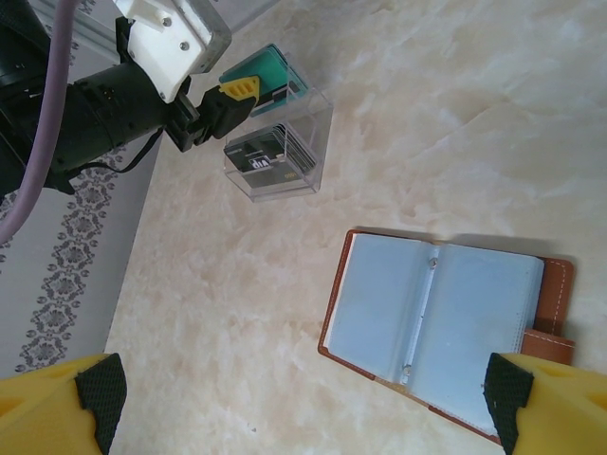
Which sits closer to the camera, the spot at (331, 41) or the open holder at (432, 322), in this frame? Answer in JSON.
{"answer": "open holder at (432, 322)"}
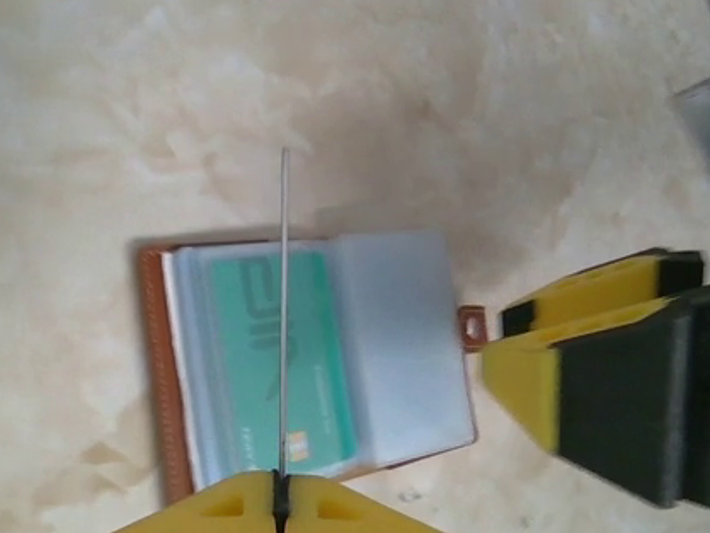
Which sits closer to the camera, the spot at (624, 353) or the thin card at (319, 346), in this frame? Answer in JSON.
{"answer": "spot at (624, 353)"}
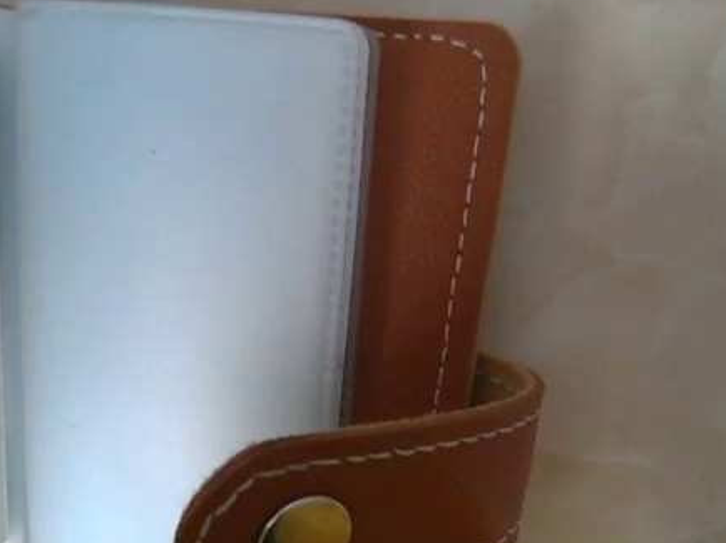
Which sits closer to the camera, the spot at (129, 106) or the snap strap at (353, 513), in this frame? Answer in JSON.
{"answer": "snap strap at (353, 513)"}
